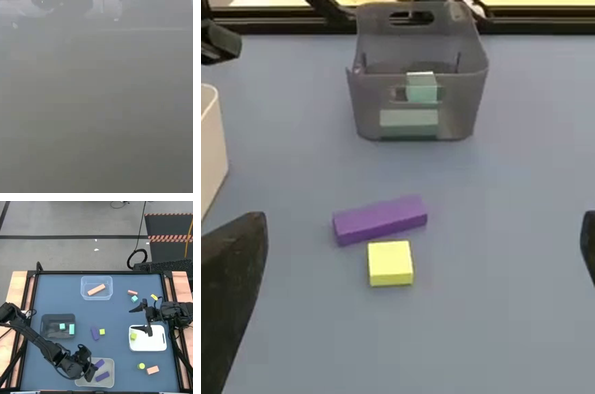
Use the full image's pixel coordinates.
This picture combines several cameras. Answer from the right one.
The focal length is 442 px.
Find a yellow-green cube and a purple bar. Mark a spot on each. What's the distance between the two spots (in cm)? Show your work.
Yellow-green cube: pixel (391, 262), depth ≈ 32.0 cm
Purple bar: pixel (378, 218), depth ≈ 35.4 cm
Offset across the image ≈ 2.8 cm
Depth offset = 35.4 − 32.0 = 3.4 cm
Distance = √(offset across the image² + depth offset²) = √(2.8² + 3.4²) = 4.4 cm
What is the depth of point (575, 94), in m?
0.52
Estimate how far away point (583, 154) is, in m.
0.43
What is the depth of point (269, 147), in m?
0.46
